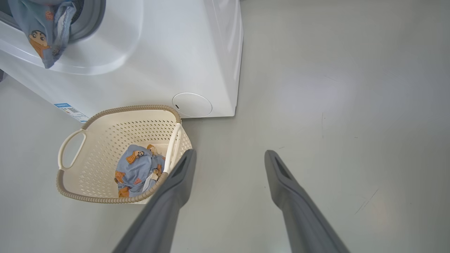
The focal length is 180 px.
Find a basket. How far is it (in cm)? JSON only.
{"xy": [98, 140], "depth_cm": 46.2}
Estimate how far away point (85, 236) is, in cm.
42.9
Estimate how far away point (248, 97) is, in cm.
53.6
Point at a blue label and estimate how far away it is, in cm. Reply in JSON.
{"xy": [68, 109], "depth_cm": 55.2}
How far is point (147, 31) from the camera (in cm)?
28.9
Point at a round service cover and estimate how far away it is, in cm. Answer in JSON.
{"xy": [191, 105], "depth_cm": 46.2}
